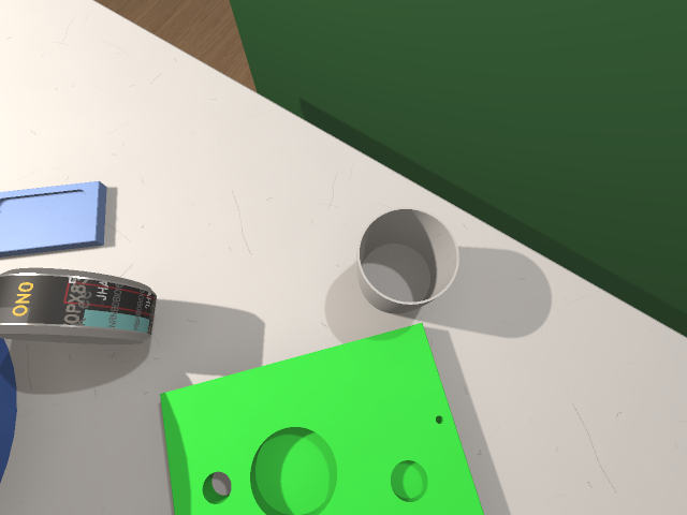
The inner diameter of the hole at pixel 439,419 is 0.5 cm.
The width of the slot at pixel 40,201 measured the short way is 1.3 cm.
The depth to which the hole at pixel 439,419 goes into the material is 0.8 cm.
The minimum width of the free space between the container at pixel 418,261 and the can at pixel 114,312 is 13.2 cm.
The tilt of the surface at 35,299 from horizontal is 8 deg.
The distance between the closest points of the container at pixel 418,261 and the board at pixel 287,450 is 0.9 cm.
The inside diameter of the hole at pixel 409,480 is 2.3 cm.
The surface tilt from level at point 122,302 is 63 deg.
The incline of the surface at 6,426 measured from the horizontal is 87 deg.
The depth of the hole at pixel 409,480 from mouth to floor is 0.7 cm.
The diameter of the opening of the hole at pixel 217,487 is 1.8 cm.
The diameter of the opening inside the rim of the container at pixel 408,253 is 5.8 cm.
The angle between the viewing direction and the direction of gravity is 17 deg.
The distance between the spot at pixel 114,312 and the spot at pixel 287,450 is 13.8 cm.
